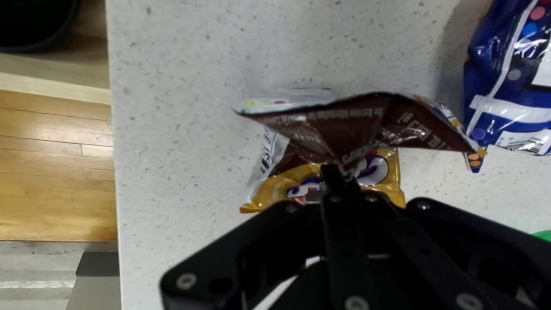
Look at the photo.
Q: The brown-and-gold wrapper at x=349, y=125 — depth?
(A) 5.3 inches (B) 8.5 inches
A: A
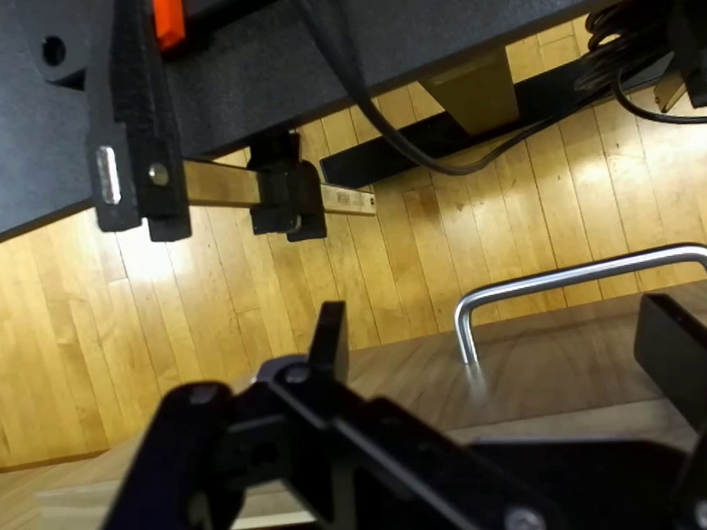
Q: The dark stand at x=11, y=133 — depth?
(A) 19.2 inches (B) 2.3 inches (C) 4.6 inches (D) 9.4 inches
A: D
